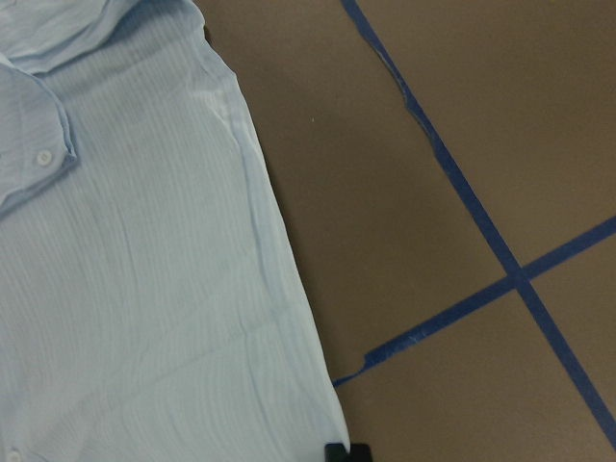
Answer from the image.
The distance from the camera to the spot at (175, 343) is 325 mm.
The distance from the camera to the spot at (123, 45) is 356 mm.
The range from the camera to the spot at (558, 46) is 311 mm.
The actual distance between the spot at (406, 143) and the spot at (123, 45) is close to 237 mm.
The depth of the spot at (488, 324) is 301 mm.
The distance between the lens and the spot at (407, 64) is 325 mm.
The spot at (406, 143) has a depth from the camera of 320 mm.
